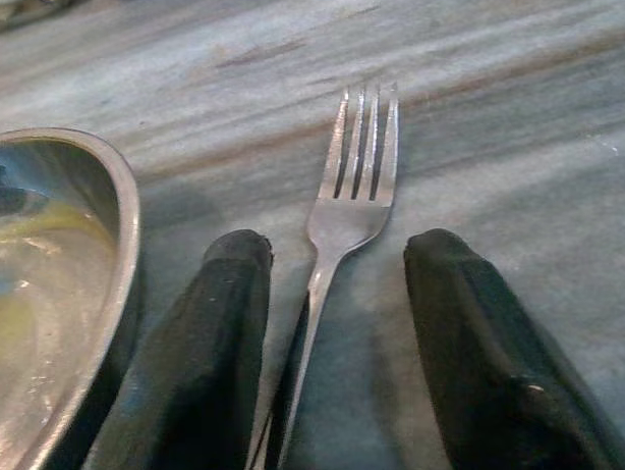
distance from camera to point (73, 281) ... 12.4 centimetres
point (390, 49) camera depth ... 16.8 centimetres
nearer of point (54, 418) and point (388, 296) ... point (54, 418)
